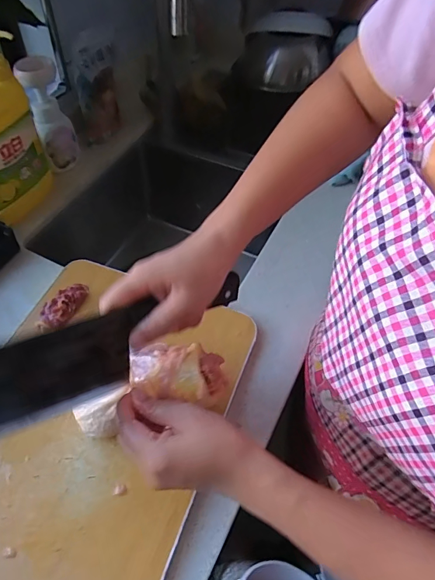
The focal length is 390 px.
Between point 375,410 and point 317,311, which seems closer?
point 375,410

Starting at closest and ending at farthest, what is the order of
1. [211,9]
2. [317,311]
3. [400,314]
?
[400,314] < [317,311] < [211,9]

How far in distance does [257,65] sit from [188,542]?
94.5 cm

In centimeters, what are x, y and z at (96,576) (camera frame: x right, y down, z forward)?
(-11.5, 27.0, 33.1)

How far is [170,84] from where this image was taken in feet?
2.73

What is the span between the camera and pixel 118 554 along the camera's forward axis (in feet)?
1.14

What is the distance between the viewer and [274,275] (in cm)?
59.9

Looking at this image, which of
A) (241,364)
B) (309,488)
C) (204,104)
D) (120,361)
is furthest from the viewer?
(204,104)

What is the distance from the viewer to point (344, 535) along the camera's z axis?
250mm

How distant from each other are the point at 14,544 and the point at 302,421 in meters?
0.50

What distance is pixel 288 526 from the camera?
0.27 meters

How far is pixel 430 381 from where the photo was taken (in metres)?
0.21

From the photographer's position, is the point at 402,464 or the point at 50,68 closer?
the point at 402,464

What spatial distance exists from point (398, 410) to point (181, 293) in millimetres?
160

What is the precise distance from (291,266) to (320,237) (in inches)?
2.95

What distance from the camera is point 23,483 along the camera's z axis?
37.4 centimetres

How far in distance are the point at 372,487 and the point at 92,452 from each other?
28.3 cm

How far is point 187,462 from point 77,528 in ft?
0.60

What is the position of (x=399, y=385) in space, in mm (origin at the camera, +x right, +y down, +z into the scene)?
(95, 54, 225)

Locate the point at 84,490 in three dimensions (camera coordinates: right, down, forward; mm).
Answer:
(-141, 212, 377)

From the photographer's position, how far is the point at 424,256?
219 millimetres

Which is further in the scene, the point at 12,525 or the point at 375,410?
the point at 12,525

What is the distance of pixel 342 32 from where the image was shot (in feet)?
3.09
